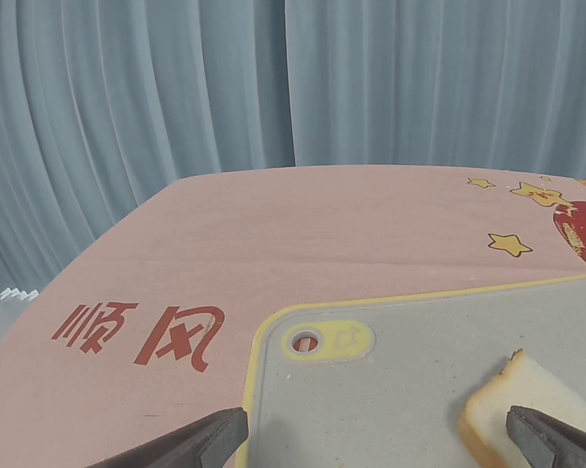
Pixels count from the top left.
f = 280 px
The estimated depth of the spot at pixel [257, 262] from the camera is 208 mm.
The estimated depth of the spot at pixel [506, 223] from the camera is 209 mm.
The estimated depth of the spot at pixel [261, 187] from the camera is 362 mm.
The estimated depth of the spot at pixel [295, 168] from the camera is 424 mm.
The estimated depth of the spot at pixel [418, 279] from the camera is 161 mm.
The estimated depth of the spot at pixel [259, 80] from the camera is 806 mm.
